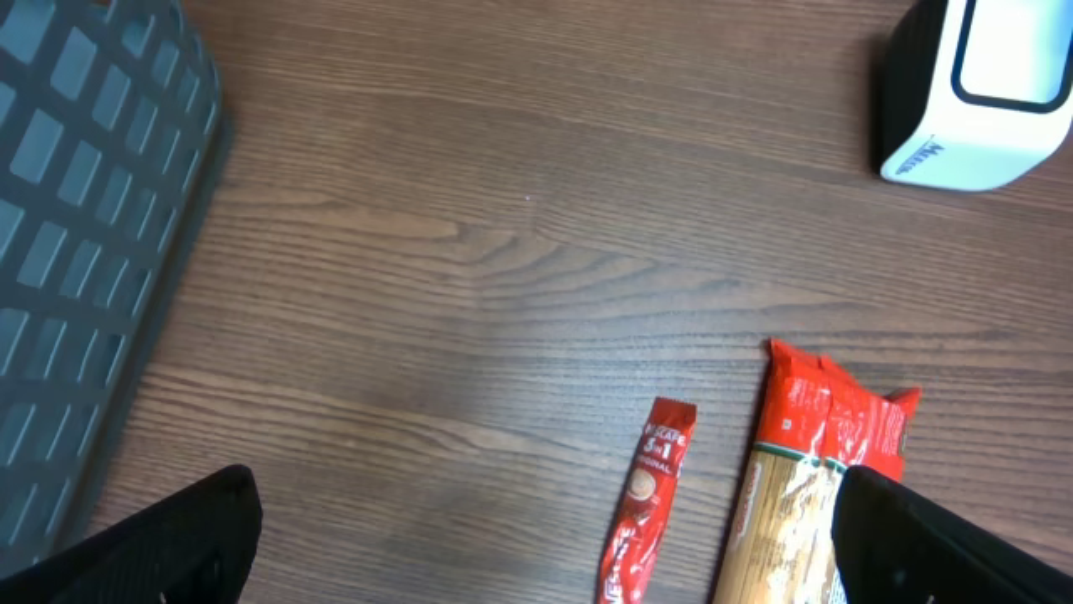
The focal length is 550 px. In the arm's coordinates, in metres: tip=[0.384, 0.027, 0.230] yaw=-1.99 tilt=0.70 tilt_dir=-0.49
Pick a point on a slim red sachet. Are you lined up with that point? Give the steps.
Slim red sachet: at (627, 562)
Going straight down, the gripper lands at: (511, 457)
Offset right in the image ≈ 0.068 m
Offset up in the image ≈ -0.056 m
Image right, in the arm's axes = (cos(yaw), sin(yaw)) = (cos(-1.99), sin(-1.99)) = (-0.407, -0.913)
Image up, in the arm's axes = (-sin(yaw), cos(yaw)) = (0.913, -0.407)
Move = offset right * image right + offset up * image up = 0.068 * (-0.407, -0.913) + (-0.056) * (0.913, -0.407) = (-0.079, -0.039) m
Target = tip + move = (0.384, 0.027) + (-0.079, -0.039) = (0.305, -0.012) m
Distance to move = sqrt((-0.079)^2 + (-0.039)^2) = 0.088 m
Lined up (within 0.02 m)? 0.088 >= 0.02, so no
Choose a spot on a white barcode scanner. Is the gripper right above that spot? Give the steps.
White barcode scanner: at (978, 78)
Going straight down, the gripper lands at: (511, 457)
Offset right in the image ≈ 0.270 m
Offset up in the image ≈ 0.222 m
Image right, in the arm's axes = (cos(yaw), sin(yaw)) = (cos(-1.99), sin(-1.99)) = (-0.407, -0.913)
Image up, in the arm's axes = (-sin(yaw), cos(yaw)) = (0.913, -0.407)
Move = offset right * image right + offset up * image up = 0.270 * (-0.407, -0.913) + 0.222 * (0.913, -0.407) = (0.093, -0.337) m
Target = tip + move = (0.384, 0.027) + (0.093, -0.337) = (0.477, -0.310) m
Distance to move = sqrt(0.093^2 + (-0.337)^2) = 0.350 m
Lined up (within 0.02 m)? 0.350 >= 0.02, so no
